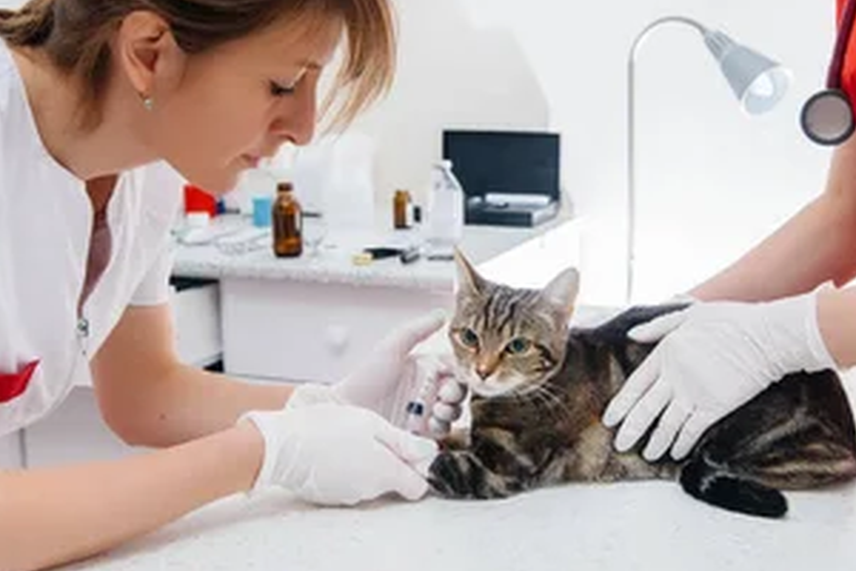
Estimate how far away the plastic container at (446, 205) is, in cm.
235.7
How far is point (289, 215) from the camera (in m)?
2.287
